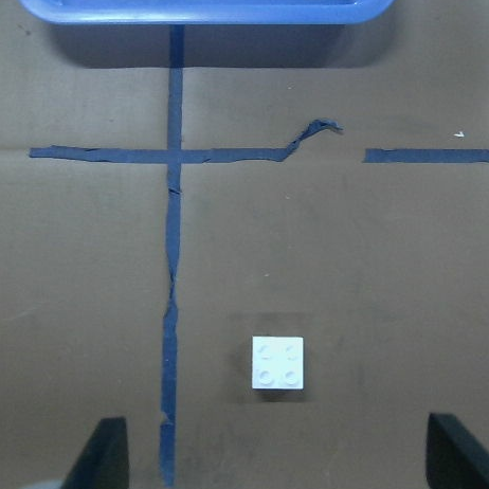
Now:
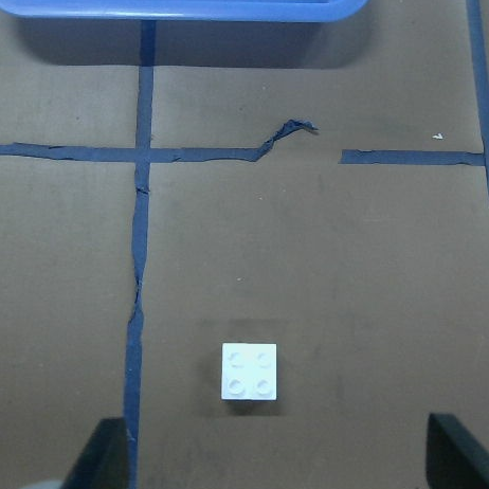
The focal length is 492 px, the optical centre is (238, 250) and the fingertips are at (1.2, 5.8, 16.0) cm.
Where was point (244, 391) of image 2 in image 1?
[273, 381]
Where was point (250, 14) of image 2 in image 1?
[276, 17]
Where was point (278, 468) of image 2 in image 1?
[304, 450]
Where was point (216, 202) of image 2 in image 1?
[245, 202]
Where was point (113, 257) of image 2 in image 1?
[149, 255]
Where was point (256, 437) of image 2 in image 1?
[284, 422]
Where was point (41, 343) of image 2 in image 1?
[84, 336]
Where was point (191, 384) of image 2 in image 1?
[223, 374]
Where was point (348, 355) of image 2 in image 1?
[370, 346]
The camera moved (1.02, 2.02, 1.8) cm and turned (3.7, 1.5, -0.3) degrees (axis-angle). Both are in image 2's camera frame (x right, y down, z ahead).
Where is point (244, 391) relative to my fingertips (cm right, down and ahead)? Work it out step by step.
Match in image 1: (273, 381)
Lens distortion: small
Corrected for the turn = (273, 381) rotated by (-3.7, -1.5, 0.3) degrees = (260, 416)
Shift in y = 416 - 391 = 25 px
Pixels from centre = 416 - 250 = 166 px
Depth = (focal length * move down - pixels from centre * move ahead) / shift = (492 * 2.02 - 166 * 1.8) / 25 = (993.84 - 298.8) / 25 = 695.04 / 25 = 27.8 cm
Right of the camera = (x - centre x) * depth / focal length = (244 - 238) * 27.8 / 492 = 0.3 cm
Down from the camera = (y - centre y) * depth / focal length = (391 - 250) * 27.8 / 492 = 8.0 cm
Offset = (right, down, depth) - fingertips = (0.3, 8.0, 27.8) - (1.2, 5.8, 16.0) = (-0.9, 2.2, 11.8) cm
Between the fingers? no
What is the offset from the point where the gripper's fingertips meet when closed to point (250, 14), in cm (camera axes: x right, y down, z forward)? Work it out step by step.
Match in image 1: (276, 17)
Lens distortion: small
Corrected for the turn = (276, 17) rotated by (-3.7, -1.5, 0.3) degrees = (263, 55)
Shift in y = 55 - 14 = 41 px
Pixels from centre = 55 - 250 = -195 px
Depth = (focal length * move down - pixels from centre * move ahead) / shift = (492 * 2.02 - (-195) * 1.8) / 41 = (993.84 - (-351)) / 41 = 1344.84 / 41 = 32.8 cm
Right of the camera = (x - centre x) * depth / focal length = (250 - 238) * 32.8 / 492 = 0.8 cm
Down from the camera = (y - centre y) * depth / focal length = (14 - 250) * 32.8 / 492 = -15.7 cm
Offset = (right, down, depth) - fingertips = (0.8, -15.7, 32.8) - (1.2, 5.8, 16.0) = (-0.4, -21.5, 16.8) cm
Between the fingers? no
